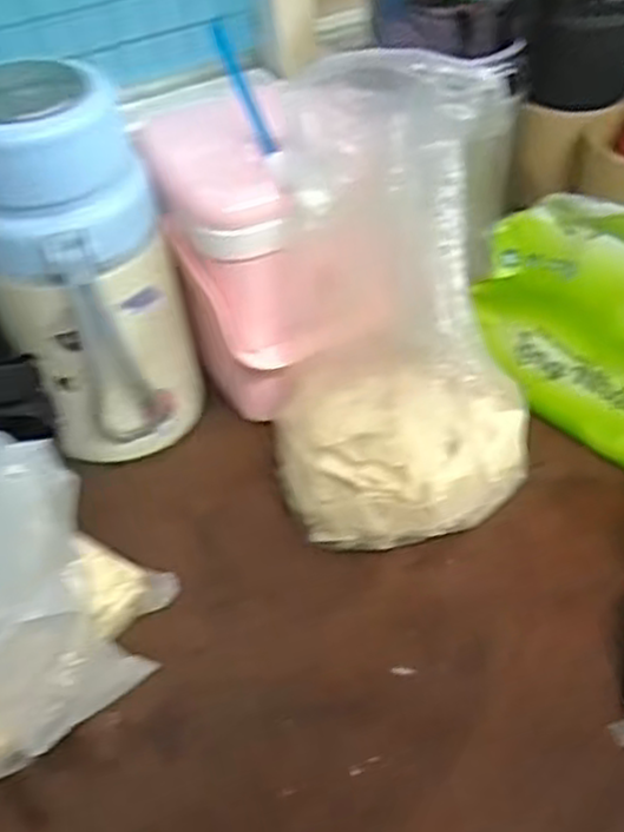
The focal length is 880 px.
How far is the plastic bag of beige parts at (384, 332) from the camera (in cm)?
44.0
